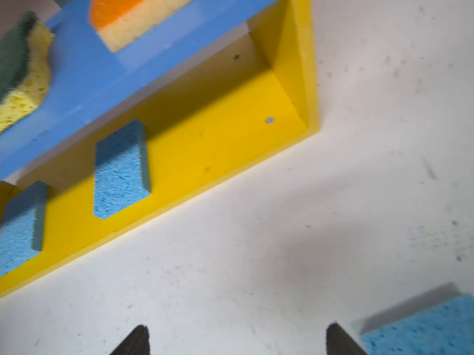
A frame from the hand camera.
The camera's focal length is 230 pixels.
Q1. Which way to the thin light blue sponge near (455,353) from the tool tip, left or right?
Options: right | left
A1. right

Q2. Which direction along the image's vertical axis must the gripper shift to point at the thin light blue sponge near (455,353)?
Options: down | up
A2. down

